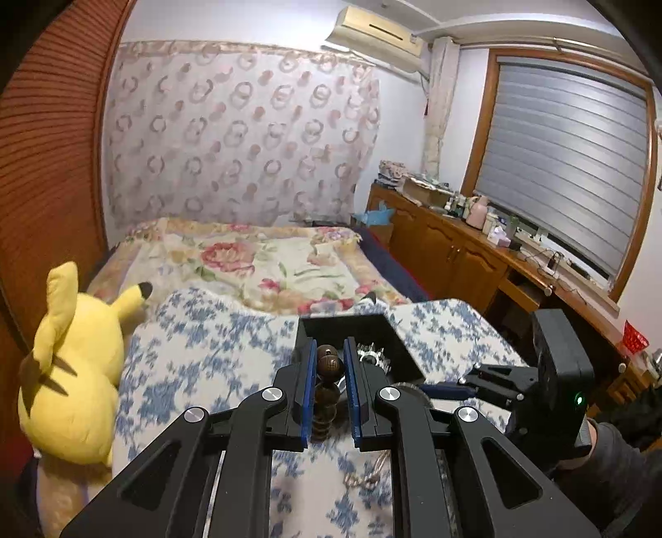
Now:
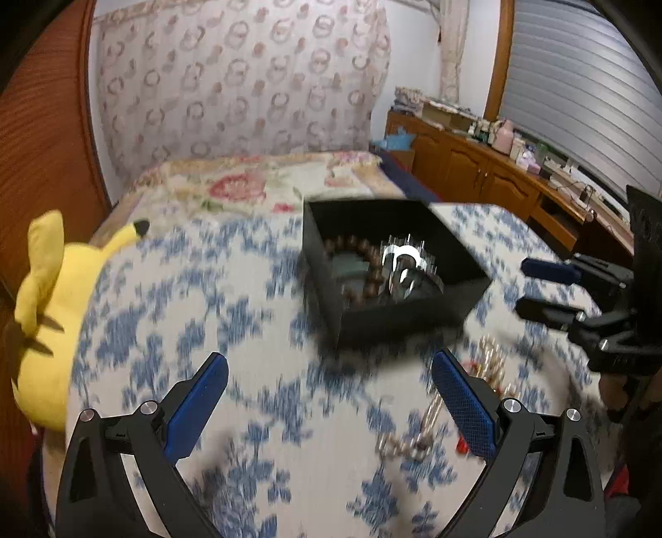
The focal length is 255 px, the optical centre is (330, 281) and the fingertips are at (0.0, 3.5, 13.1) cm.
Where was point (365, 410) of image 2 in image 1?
[336, 459]
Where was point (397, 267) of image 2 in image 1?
[361, 365]
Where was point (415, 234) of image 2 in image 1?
[377, 341]
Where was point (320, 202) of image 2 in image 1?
[310, 320]
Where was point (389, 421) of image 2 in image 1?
[351, 466]
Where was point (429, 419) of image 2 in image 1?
[377, 465]
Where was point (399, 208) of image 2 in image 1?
[366, 322]
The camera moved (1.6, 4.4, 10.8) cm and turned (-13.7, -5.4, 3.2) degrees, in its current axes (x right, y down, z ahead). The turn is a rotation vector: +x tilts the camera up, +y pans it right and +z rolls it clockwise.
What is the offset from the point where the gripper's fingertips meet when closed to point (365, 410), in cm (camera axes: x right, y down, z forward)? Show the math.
Same point in image 1: (336, 459)
Lens distortion: too large to triangulate
Depth ≈ 15.6 cm
Right of the camera ≈ 2.3 cm
Down from the camera ≈ 8.7 cm
Offset = (right, down, depth) - fingertips = (2.3, 8.7, 15.6) - (0.0, 3.5, 13.1) = (2.3, 5.2, 2.5) cm
Is that point where the fingertips would close? no
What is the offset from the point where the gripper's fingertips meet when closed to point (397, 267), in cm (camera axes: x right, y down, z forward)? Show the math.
Same point in image 1: (361, 365)
Lens distortion: too large to triangulate
Depth ≈ 24.2 cm
Right of the camera ≈ 6.5 cm
Down from the camera ≈ -1.4 cm
Offset = (right, down, depth) - fingertips = (6.5, -1.4, 24.2) - (0.0, 3.5, 13.1) = (6.5, -4.9, 11.1) cm
Is that point where the fingertips would close? no
